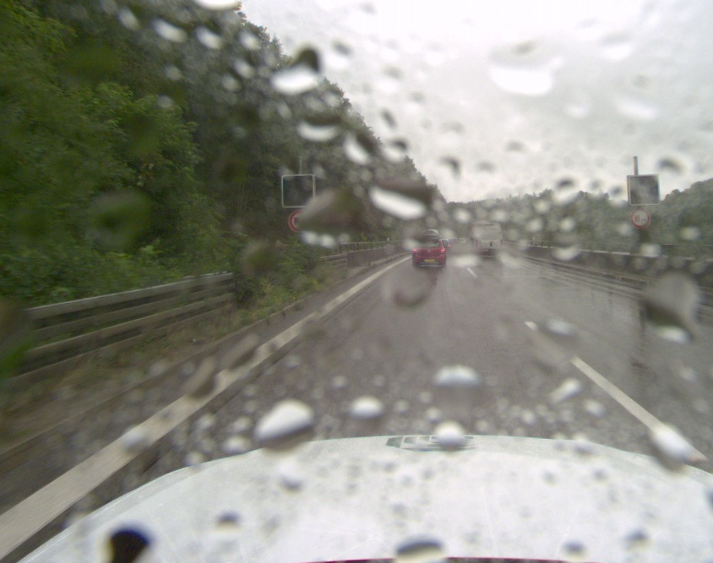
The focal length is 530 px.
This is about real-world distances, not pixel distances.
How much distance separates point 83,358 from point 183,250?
31.6ft

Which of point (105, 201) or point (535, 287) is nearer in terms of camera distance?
point (105, 201)

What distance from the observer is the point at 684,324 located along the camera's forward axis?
17.4 meters

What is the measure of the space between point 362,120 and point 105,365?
43.3 ft

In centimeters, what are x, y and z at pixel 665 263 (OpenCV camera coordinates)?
(1098, -59, 1768)

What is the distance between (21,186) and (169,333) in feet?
11.8

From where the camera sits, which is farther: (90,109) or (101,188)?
(90,109)

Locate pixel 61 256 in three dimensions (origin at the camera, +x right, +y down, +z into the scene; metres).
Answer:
(-4.36, -0.41, 8.69)

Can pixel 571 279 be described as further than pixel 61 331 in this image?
Yes

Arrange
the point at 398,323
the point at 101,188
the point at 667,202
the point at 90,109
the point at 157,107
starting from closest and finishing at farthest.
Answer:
the point at 398,323 → the point at 101,188 → the point at 90,109 → the point at 157,107 → the point at 667,202

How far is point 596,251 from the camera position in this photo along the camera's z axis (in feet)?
61.2

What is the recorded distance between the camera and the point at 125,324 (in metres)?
6.71

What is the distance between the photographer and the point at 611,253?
725 inches

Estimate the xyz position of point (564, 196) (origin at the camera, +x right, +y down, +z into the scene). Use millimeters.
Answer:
(7832, -3117, 18898)

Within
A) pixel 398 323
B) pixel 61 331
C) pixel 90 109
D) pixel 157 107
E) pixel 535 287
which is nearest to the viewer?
pixel 61 331

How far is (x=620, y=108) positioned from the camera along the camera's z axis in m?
17.5

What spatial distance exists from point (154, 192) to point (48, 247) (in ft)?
18.0

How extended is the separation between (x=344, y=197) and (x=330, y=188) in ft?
1.85

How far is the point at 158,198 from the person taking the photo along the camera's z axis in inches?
532

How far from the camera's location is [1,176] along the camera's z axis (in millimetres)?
8666

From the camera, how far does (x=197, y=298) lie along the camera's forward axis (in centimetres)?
865

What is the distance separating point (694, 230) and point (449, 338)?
1399 centimetres

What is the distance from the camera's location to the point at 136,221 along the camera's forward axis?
1396 cm
